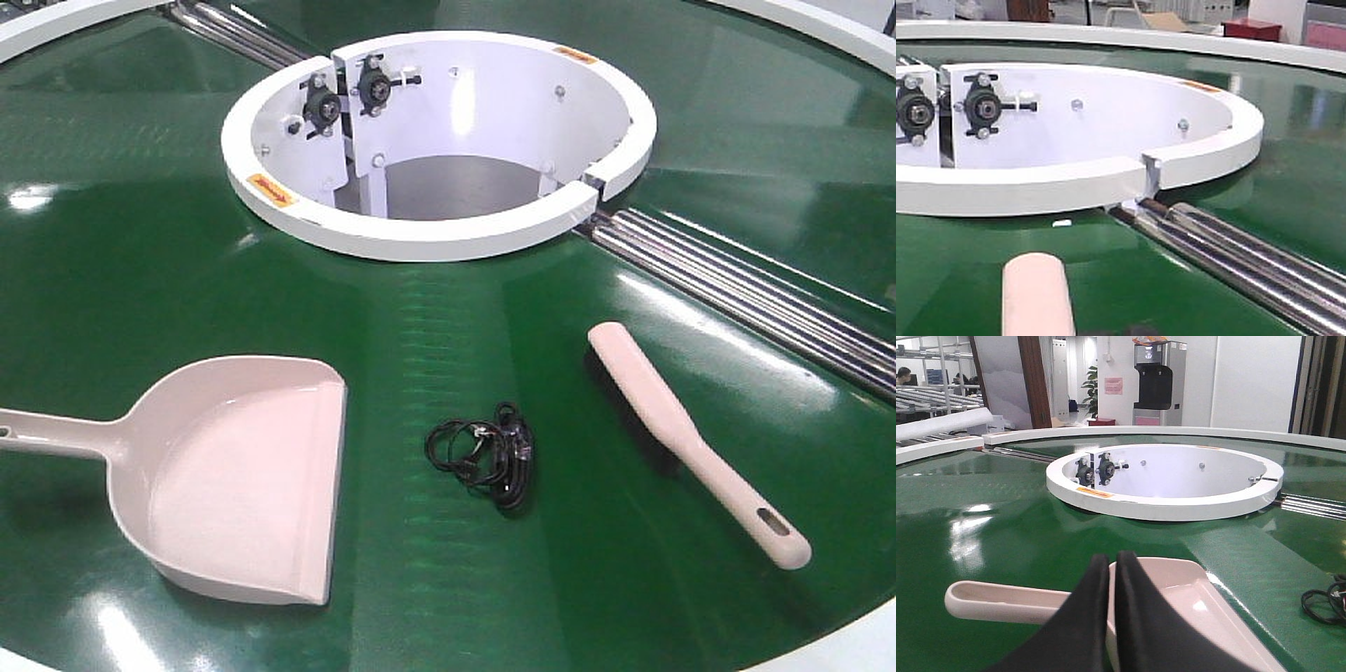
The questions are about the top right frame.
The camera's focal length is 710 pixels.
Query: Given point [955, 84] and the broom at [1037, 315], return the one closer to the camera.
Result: The broom at [1037, 315]
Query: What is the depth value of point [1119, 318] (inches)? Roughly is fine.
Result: 19 in
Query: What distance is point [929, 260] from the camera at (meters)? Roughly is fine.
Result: 0.56 m
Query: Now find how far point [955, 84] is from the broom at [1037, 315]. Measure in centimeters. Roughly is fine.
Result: 80 cm
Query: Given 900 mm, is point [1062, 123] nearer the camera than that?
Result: No
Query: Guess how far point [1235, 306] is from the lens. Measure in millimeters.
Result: 512 mm
